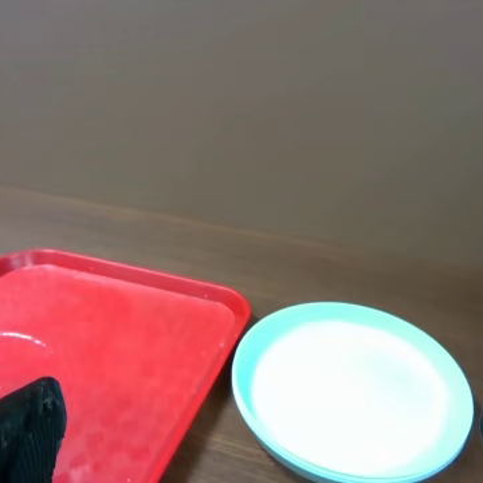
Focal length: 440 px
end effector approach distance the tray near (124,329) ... 0.264 meters.
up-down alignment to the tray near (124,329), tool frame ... 0.175 meters down.
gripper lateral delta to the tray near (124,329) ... 0.143 meters to the left.
